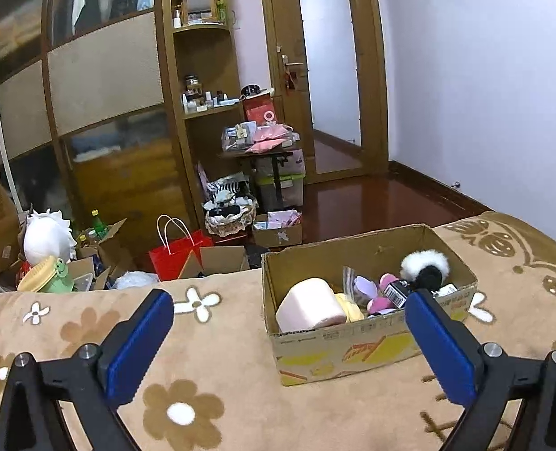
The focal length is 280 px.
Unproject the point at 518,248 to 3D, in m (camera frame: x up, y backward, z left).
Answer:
(-0.056, -0.410, -0.498)

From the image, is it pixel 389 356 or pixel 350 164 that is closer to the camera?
pixel 389 356

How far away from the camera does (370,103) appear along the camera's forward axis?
189.2 cm

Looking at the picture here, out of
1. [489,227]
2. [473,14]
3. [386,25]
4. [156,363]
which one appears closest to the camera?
[156,363]

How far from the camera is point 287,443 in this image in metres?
0.23

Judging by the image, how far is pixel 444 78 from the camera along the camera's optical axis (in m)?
1.30

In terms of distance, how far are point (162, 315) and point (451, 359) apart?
3.99 inches

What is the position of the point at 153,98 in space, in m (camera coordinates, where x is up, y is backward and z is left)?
(0.582, -1.088, 0.587)

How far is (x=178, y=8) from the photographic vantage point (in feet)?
3.43

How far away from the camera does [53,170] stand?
3.805ft

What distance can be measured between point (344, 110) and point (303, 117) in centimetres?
34.9

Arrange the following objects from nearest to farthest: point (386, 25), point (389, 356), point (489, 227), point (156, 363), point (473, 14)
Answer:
1. point (389, 356)
2. point (156, 363)
3. point (489, 227)
4. point (473, 14)
5. point (386, 25)

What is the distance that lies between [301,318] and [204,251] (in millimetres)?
751

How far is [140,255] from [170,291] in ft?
3.62

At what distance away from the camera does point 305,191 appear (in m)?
2.03

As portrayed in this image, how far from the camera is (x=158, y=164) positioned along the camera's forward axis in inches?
51.03

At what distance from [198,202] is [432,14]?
1.82 metres

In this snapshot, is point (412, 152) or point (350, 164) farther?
point (350, 164)

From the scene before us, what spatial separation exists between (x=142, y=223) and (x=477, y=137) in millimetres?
1940

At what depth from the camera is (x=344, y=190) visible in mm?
1982

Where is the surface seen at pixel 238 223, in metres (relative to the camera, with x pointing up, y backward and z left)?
(0.011, -1.304, 0.186)

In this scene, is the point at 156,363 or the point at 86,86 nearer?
the point at 156,363

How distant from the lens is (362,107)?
190.0cm
